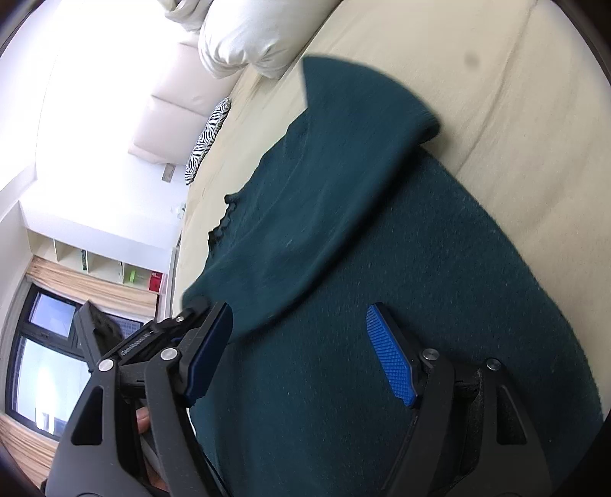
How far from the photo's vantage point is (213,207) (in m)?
0.618

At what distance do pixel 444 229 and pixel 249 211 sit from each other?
0.292 m

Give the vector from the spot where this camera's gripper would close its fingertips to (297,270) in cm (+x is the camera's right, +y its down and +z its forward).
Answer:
(-0.2, -1.5, 8.3)

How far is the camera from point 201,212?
74.9 centimetres

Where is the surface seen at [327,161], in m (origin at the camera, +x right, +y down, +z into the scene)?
(0.027, -0.081, 0.215)

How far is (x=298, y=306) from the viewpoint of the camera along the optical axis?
0.683ft

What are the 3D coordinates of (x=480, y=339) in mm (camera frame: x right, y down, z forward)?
(91, 46, 85)

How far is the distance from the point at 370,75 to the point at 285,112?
241 mm

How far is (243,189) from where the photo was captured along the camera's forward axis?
397 mm

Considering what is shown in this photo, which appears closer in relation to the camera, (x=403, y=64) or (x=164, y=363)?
(x=164, y=363)

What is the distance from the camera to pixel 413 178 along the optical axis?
0.144 m

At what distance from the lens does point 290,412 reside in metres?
0.174

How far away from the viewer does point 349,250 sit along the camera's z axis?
6.96 inches

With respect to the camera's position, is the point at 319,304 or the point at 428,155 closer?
the point at 428,155

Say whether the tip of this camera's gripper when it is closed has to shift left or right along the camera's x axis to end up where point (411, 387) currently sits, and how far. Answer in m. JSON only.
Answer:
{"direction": "right", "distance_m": 0.038}

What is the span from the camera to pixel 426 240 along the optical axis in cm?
12.8

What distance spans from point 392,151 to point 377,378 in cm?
15.4

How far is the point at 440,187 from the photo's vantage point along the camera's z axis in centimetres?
12.7

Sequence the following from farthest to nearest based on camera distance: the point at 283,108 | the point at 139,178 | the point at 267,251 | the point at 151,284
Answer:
the point at 151,284, the point at 139,178, the point at 283,108, the point at 267,251

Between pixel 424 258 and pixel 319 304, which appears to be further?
pixel 319 304

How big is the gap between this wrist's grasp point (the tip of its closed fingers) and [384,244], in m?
0.073

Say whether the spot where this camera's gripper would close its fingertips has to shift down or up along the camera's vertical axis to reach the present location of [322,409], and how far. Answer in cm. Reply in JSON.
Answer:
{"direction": "down", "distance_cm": 8.9}

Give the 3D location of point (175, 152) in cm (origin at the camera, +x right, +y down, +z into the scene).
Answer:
(-94.9, -72.7, 154.0)

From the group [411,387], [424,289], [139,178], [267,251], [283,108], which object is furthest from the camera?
[139,178]

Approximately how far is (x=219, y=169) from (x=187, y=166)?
0.867 metres

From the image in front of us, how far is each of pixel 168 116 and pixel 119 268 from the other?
1.681 metres

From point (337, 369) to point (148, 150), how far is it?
197.9cm
